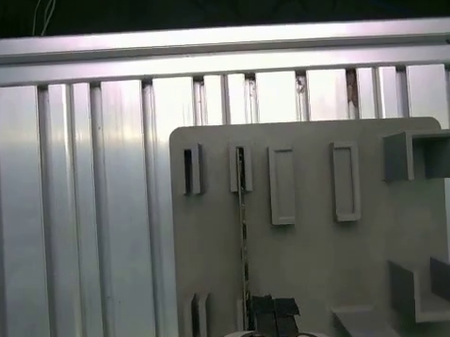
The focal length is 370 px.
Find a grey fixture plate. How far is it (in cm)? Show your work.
Location: (319, 255)
Edge pixels: (175, 234), (447, 241)
Size in pixels = √((447 − 175)² + (241 − 234)²) = 272 px
True size ≈ 20.7 cm
Depth = focal length × true size / size in pixels = 370 × 20.7 / 272 = 28.2 cm
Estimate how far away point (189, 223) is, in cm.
27.9
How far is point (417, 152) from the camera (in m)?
0.28
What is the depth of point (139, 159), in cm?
28.6
